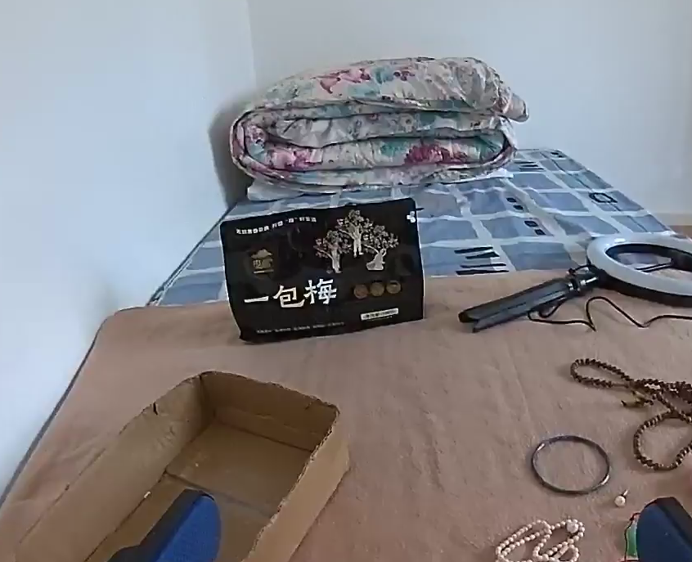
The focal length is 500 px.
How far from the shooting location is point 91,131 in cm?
69.4

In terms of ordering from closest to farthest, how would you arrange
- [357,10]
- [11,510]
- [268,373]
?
[11,510] → [268,373] → [357,10]

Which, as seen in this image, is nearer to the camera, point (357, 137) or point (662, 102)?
point (357, 137)

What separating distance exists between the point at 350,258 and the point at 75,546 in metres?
0.428

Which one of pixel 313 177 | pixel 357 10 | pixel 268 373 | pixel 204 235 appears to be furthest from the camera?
pixel 357 10

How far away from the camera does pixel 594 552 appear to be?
0.289 metres

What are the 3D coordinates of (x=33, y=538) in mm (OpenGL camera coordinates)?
(-251, -182, -297)

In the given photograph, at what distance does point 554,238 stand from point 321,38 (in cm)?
111.9

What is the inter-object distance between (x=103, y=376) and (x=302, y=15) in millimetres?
1382

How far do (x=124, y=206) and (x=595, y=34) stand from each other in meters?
1.574

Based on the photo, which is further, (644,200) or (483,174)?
(644,200)

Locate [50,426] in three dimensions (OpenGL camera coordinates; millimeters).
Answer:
(-358, -155, -508)

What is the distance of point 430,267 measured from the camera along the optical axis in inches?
31.67

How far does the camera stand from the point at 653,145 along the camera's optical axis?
1.603m

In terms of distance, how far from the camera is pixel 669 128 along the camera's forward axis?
1.564 meters

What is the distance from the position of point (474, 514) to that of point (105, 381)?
1.561 feet

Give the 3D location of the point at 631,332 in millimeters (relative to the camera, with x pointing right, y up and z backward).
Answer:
(344, -55, -538)

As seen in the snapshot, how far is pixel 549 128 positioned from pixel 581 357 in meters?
1.362

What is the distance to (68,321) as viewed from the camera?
620 mm

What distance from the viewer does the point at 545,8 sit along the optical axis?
145.4cm

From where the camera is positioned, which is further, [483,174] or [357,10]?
[357,10]

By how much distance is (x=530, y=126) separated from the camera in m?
1.631

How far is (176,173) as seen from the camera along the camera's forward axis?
3.321 ft
